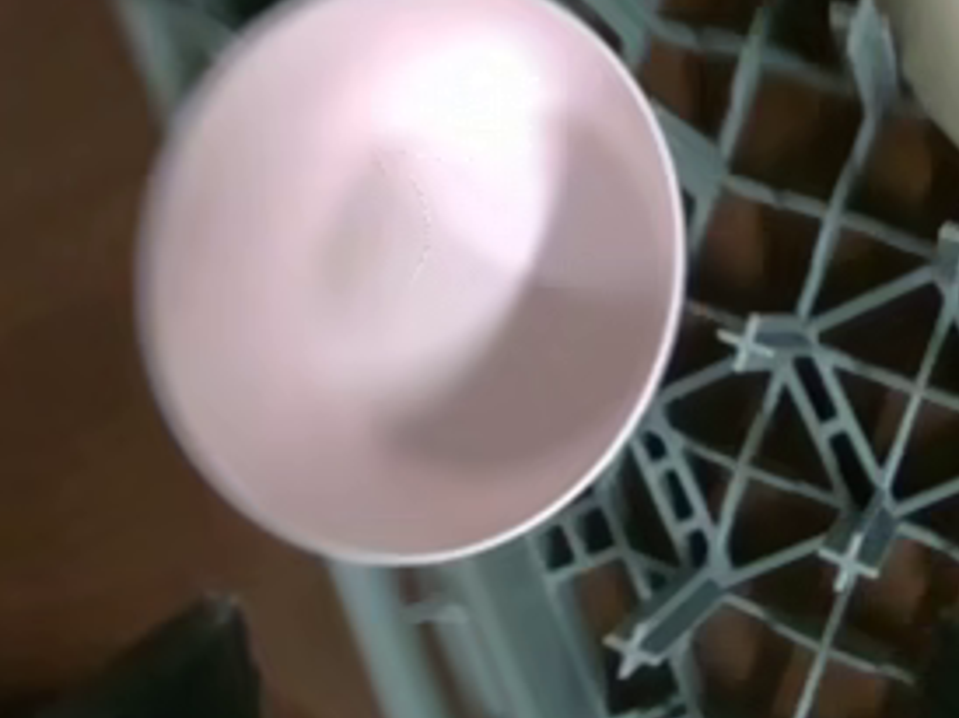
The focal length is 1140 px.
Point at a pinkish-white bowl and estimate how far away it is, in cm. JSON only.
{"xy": [411, 264], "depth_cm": 26.3}
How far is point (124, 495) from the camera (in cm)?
41.3
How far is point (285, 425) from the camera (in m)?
0.250
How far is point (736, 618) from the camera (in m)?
0.336
